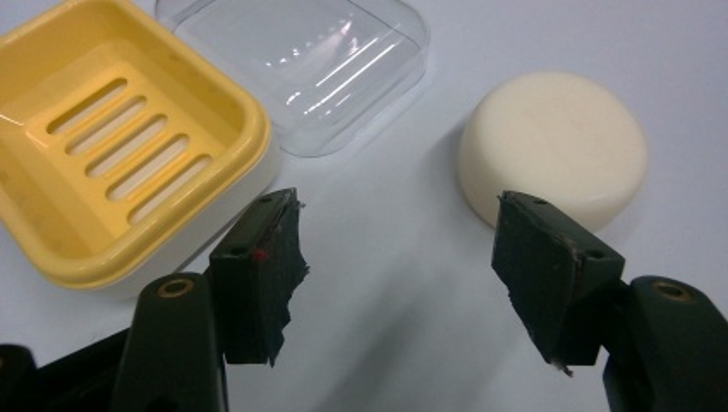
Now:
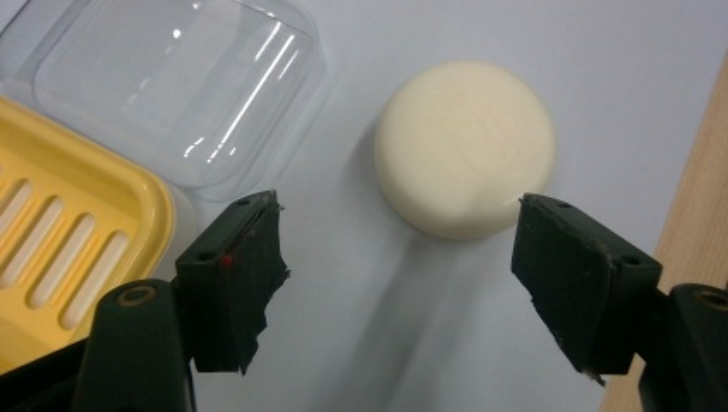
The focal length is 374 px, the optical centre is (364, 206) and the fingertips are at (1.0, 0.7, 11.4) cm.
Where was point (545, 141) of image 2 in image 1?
[637, 149]
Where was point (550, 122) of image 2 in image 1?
[642, 134]
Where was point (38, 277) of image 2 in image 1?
[123, 177]
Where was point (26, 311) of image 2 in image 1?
[103, 201]
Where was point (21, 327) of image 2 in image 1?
[95, 212]
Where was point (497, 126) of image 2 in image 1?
[593, 128]
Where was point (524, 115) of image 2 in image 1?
[621, 125]
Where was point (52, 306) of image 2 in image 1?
[126, 203]
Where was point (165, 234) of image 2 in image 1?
[245, 166]
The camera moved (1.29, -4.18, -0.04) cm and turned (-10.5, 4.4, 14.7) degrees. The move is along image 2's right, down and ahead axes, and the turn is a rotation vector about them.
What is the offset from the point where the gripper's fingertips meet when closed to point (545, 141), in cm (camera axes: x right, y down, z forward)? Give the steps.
Same point in image 1: (637, 149)
Lens distortion: small
With the camera's turn undone = (637, 149) rotated by (10.5, -4.4, -14.7) degrees = (579, 15)
Parallax in y = 15 − 141 = -126 px
Pixels from centre = 15 − 206 = -191 px
Depth = (focal length × move down − pixels from centre × move ahead) ÷ parallax = (374 × (-4.18) − (-191) × (-0.04)) ÷ (-126) = (-1563.32 − 7.64) ÷ (-126) = -1570.96 ÷ (-126) = 12.5 cm
Right of the camera = (x − centre x) × depth ÷ focal length = (545 − 364) × 12.5 ÷ 374 = 6.0 cm
Down from the camera = (y − centre y) × depth ÷ focal length = (141 − 206) × 12.5 ÷ 374 = -2.2 cm
From the fingertips = (right, down, depth) − fingertips = (6.0, -2.2, 12.5) − (1.0, 0.7, 11.4) = (5.0, -2.9, 1.1) cm
Is that point where the fingertips would close? no
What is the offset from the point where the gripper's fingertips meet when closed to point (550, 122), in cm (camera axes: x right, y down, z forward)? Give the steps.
Same point in image 1: (642, 134)
Lens distortion: small
With the camera's turn undone = (642, 134) rotated by (10.5, -4.4, -14.7) degrees = (581, -2)
Parallax in y = -2 − 122 = -124 px
Pixels from centre = -2 − 206 = -208 px
Depth = (focal length × move down − pixels from centre × move ahead) ÷ parallax = (374 × (-4.18) − (-208) × (-0.04)) ÷ (-124) = (-1563.32 − 8.32) ÷ (-124) = -1571.64 ÷ (-124) = 12.7 cm
Right of the camera = (x − centre x) × depth ÷ focal length = (550 − 364) × 12.7 ÷ 374 = 6.3 cm
Down from the camera = (y − centre y) × depth ÷ focal length = (122 − 206) × 12.7 ÷ 374 = -2.9 cm
From the fingertips = (right, down, depth) − fingertips = (6.3, -2.9, 12.7) − (1.0, 0.7, 11.4) = (5.3, -3.6, 1.3) cm
Is that point where the fingertips would close? no
